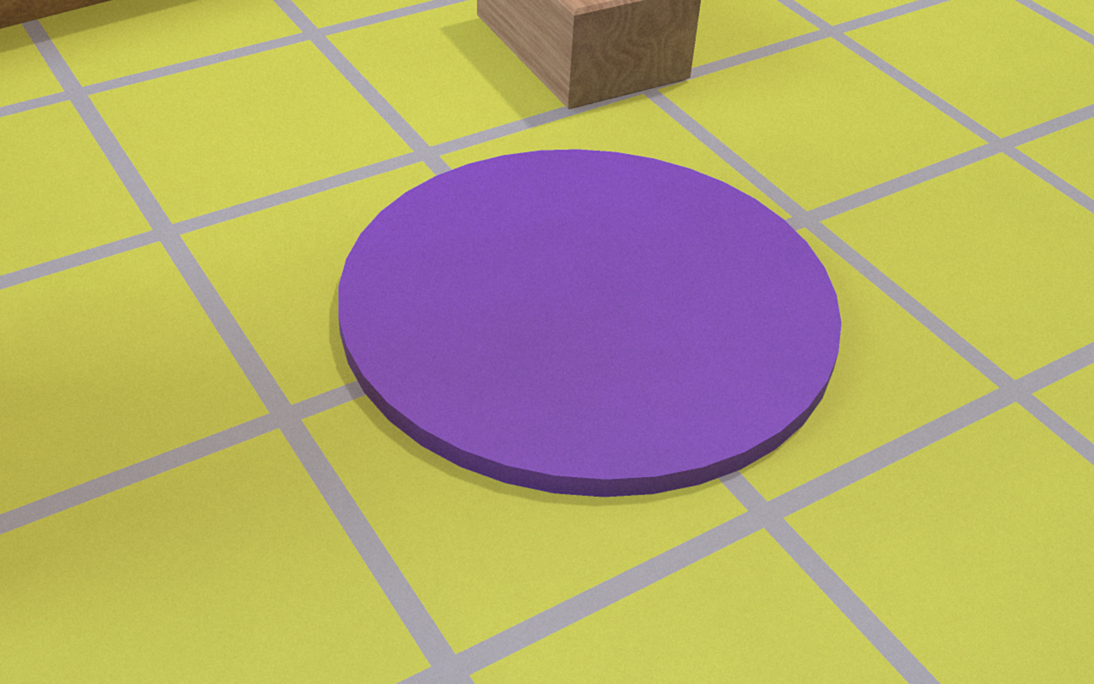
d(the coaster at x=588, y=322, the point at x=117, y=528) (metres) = 0.080
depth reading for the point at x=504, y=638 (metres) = 0.173
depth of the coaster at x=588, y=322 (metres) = 0.215
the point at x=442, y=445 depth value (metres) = 0.195
